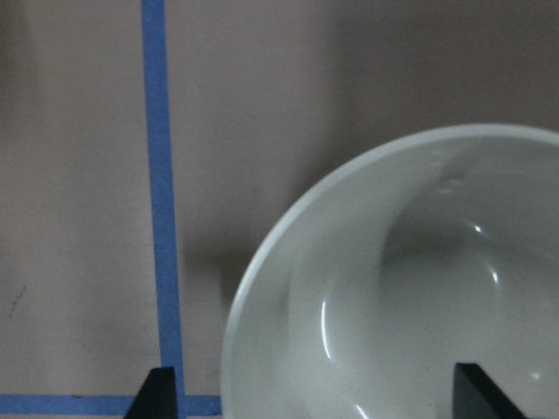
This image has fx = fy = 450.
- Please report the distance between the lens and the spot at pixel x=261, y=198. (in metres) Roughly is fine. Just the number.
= 0.20
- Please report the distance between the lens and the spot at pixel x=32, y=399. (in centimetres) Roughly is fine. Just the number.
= 21
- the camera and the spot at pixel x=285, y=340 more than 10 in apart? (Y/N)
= N.
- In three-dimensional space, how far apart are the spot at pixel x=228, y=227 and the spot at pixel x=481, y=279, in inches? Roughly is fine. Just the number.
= 4
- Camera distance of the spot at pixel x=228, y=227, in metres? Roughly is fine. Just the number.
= 0.20
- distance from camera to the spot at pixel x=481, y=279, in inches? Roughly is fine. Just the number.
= 8
